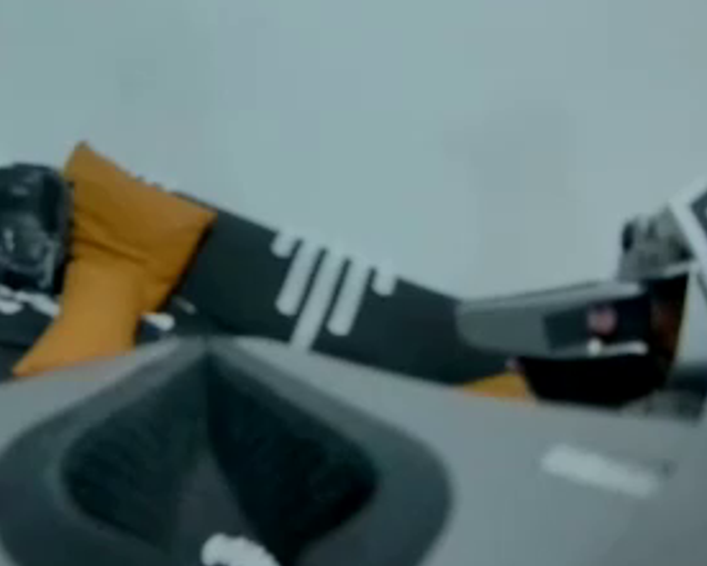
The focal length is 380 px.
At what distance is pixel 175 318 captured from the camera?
0.91m

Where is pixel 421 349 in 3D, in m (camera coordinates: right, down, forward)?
(0.160, 0.156, 0.991)

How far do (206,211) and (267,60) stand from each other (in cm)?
43.7

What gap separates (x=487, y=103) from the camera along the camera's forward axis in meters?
0.88

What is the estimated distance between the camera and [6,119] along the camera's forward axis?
1.01m

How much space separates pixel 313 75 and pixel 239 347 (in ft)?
3.08

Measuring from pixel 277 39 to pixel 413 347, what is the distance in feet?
2.75

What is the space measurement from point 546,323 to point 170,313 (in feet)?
2.94

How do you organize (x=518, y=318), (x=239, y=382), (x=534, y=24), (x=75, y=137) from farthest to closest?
(x=75, y=137) → (x=534, y=24) → (x=518, y=318) → (x=239, y=382)

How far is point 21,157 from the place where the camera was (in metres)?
1.05

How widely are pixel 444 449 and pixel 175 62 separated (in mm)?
1159

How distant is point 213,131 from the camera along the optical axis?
953 millimetres

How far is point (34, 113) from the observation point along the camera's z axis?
98.8cm

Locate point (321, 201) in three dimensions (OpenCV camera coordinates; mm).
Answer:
(-75, -203, 983)

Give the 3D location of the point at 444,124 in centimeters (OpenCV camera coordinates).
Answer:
(23.0, -35.6, 89.9)

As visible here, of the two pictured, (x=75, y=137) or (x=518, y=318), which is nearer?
(x=518, y=318)

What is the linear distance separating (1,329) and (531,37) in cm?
133.4

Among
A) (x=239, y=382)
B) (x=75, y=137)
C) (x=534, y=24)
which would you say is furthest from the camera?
(x=75, y=137)

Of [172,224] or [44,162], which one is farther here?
[44,162]

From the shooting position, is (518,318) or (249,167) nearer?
(518,318)

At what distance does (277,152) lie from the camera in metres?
0.95

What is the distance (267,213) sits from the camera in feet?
3.31

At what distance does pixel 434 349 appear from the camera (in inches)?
39.19
